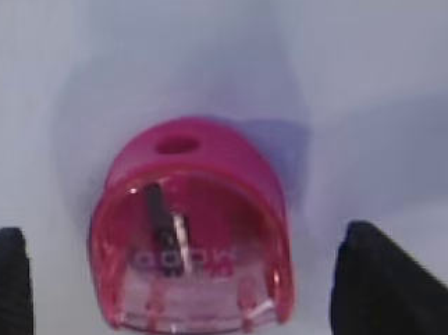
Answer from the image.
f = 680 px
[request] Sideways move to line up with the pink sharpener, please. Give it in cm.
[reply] right 0.2 centimeters
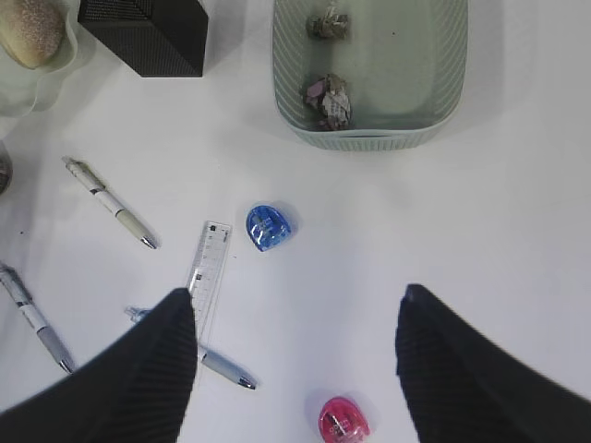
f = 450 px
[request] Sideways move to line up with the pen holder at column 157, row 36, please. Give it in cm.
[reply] left 11.4 centimeters
